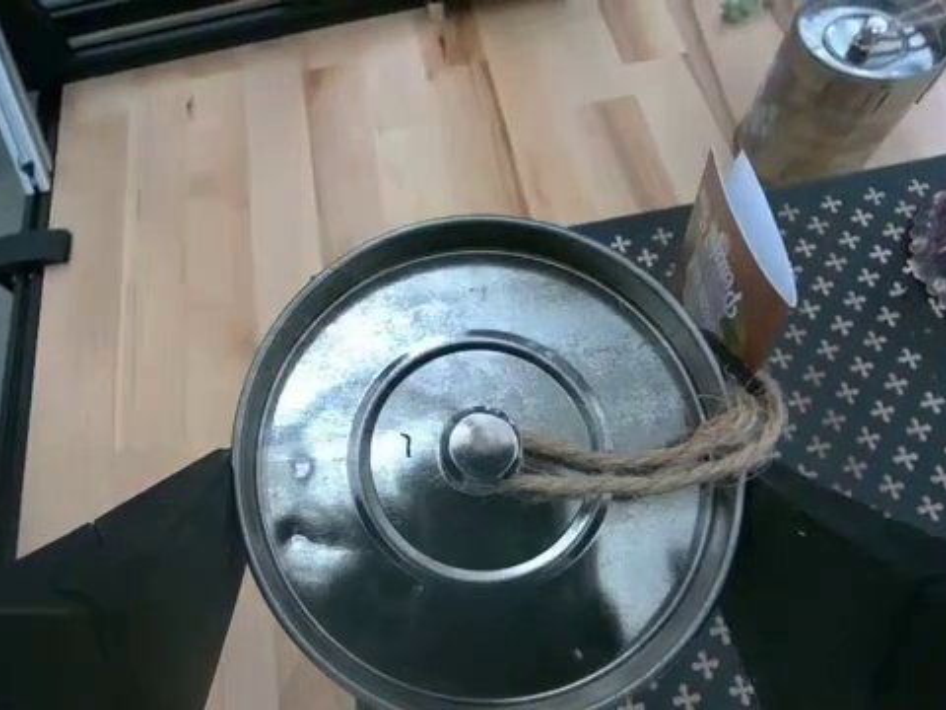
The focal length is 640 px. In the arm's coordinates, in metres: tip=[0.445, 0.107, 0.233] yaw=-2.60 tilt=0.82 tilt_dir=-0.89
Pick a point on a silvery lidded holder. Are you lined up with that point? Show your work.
Silvery lidded holder: at (489, 454)
Where the gripper would land if it went straight down: (466, 467)
Error right in the image ≈ 0.004 m
Error up in the image ≈ -0.003 m
Image right, in the arm's axes = (cos(yaw), sin(yaw)) = (cos(-2.60), sin(-2.60)) = (-0.857, -0.516)
Image up, in the arm's axes = (-sin(yaw), cos(yaw)) = (0.516, -0.857)
Move = error right × image right + error up × image up = 0.004 × (-0.857, -0.516) + (-0.003) × (0.516, -0.857) = (-0.005, 0.001) m
New position = tip + move = (0.445, 0.107) + (-0.005, 0.001) = (0.440, 0.108) m
Distance to move = √((-0.005)² + 0.001²) = 0.005 m
Lined up (within 0.02 m)? 0.005 < 0.02, so yes
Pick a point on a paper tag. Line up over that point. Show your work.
Paper tag: at (736, 267)
Where the gripper would land if it went straight down: (466, 467)
Error right in the image ≈ 0.042 m
Error up in the image ≈ 0.024 m
Image right, in the arm's axes = (cos(yaw), sin(yaw)) = (cos(-2.60), sin(-2.60)) = (-0.857, -0.516)
Image up, in the arm's axes = (-sin(yaw), cos(yaw)) = (0.516, -0.857)
Move = error right × image right + error up × image up = 0.042 × (-0.857, -0.516) + 0.024 × (0.516, -0.857) = (-0.024, -0.042) m
New position = tip + move = (0.445, 0.107) + (-0.024, -0.042) = (0.421, 0.065) m
Distance to move = √((-0.024)² + (-0.042)²) = 0.048 m
Lined up before moving (within 0.02 m)? 0.048 ≥ 0.02, so no
